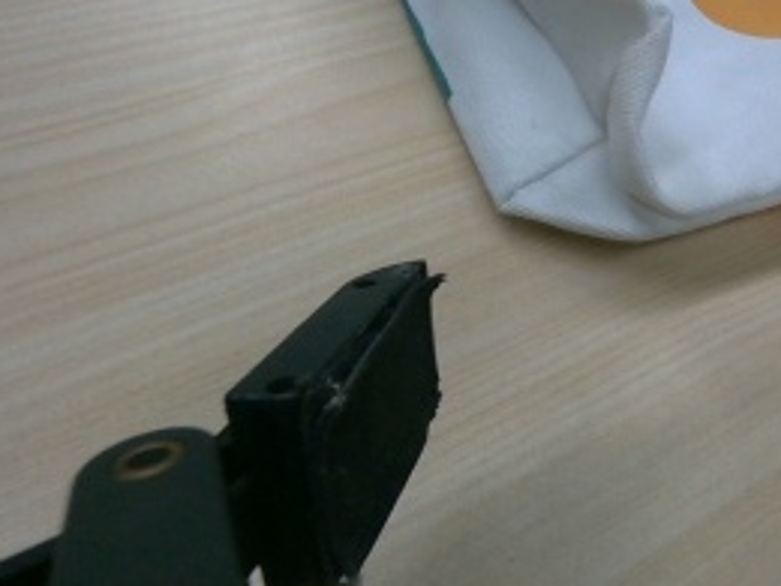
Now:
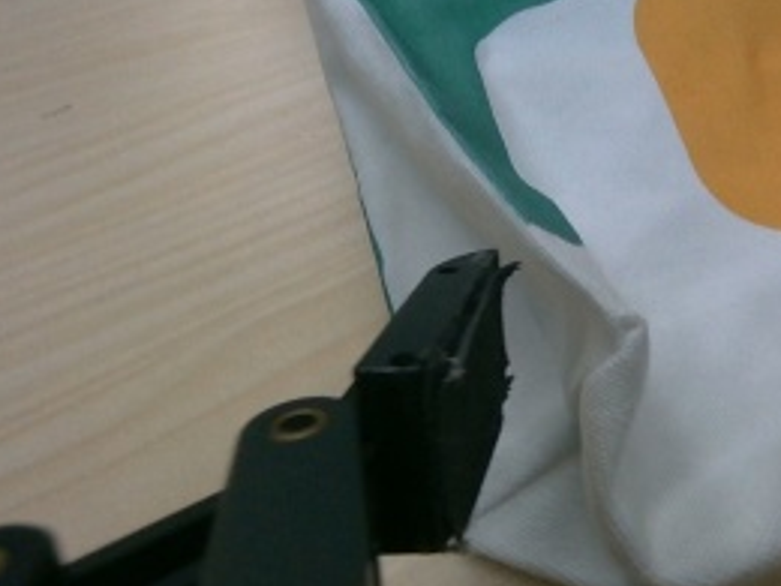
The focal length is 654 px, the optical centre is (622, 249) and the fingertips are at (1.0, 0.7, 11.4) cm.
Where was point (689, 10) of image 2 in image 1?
out of view
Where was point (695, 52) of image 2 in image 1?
out of view
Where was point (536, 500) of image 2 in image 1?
[565, 175]
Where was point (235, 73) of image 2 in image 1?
out of view
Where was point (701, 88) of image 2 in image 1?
out of view
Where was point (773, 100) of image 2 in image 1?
out of view
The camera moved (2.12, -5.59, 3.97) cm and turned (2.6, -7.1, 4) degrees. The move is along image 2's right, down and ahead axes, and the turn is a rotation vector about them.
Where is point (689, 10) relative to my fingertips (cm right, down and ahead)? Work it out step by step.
Match in image 1: out of view, so can't triangulate
Estimated depth ≈ 20.8 cm
Right of the camera = (x - centre x) * depth / focal length = (689 - 622) * 20.8 / 654 = 2.1 cm
Down from the camera = (y - centre y) * depth / focal length = (10 - 249) * 20.8 / 654 = -7.6 cm
Offset = (right, down, depth) - fingertips = (2.1, -7.6, 20.8) - (1.0, 0.7, 11.4) = (1.1, -8.3, 9.4) cm
Between the fingers? no
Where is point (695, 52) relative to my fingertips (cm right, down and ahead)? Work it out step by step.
Match in image 1: out of view, so can't triangulate
Estimated depth ≈ 20.1 cm
Right of the camera = (x - centre x) * depth / focal length = (695 - 622) * 20.1 / 654 = 2.2 cm
Down from the camera = (y - centre y) * depth / focal length = (52 - 249) * 20.1 / 654 = -6.1 cm
Offset = (right, down, depth) - fingertips = (2.2, -6.1, 20.1) - (1.0, 0.7, 11.4) = (1.2, -6.8, 8.7) cm
Between the fingers? no
